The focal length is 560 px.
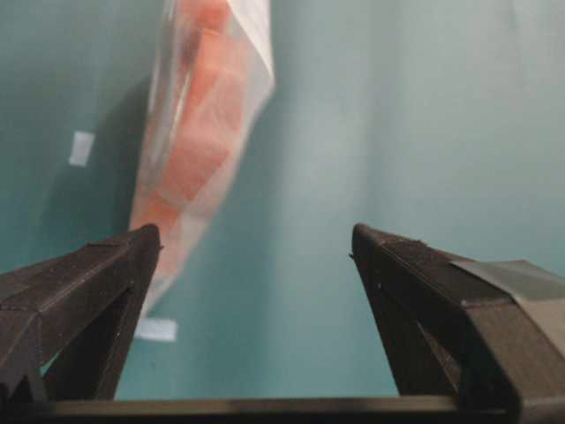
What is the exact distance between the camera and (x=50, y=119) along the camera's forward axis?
0.280 metres

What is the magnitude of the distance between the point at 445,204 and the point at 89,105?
0.640ft

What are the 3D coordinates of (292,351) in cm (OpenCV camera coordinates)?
(0.9, 6.4, 25.4)

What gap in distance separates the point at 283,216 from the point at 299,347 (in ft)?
0.214

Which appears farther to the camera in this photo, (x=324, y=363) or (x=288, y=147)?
(x=288, y=147)

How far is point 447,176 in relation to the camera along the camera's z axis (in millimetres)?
314

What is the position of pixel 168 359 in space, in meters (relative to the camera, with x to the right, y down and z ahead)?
(-0.045, 0.064, 0.241)

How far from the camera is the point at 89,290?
10.5 centimetres

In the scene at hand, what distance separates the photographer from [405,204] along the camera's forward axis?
0.987ft

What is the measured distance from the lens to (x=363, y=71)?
33.5cm

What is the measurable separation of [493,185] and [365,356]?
12.9 centimetres

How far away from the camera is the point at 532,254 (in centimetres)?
30.2

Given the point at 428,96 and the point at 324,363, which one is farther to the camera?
the point at 428,96

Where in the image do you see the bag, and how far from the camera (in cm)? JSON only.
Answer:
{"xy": [199, 132], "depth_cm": 17.9}

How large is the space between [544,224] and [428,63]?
0.119 metres

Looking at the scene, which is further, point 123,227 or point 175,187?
point 123,227

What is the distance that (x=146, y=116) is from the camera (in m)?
0.292

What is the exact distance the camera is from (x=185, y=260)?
0.262 metres
